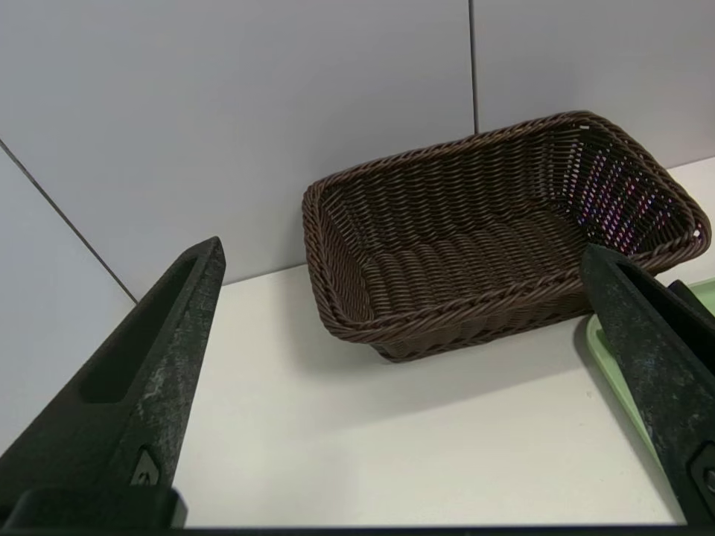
Out of point (570,41) and the brown basket at pixel (471,305), which is closer in? Answer in a sentence.
For point (570,41) versus the brown basket at pixel (471,305), closer to the camera is the brown basket at pixel (471,305).
How far into the scene is point (576,254), counting from the camera? Round it. Answer in a sentence.
Point (576,254) is at a depth of 46cm.
Who is nearer to the camera, point (325,109) or point (109,472)? Answer in a sentence.
Between point (325,109) and point (109,472), the one closer to the camera is point (109,472).
Relative to the camera, is point (550,147) nearer than point (252,74)? True or false?
False
Estimate how far from the lens point (117,406) is. Round it. Answer in a sentence.
The distance between the lens and point (117,406) is 7cm.
Please give distance of point (550,147) from the brown basket at pixel (471,305). Round it. Answer in a sentence.
The brown basket at pixel (471,305) lies at a distance from point (550,147) of about 22cm.
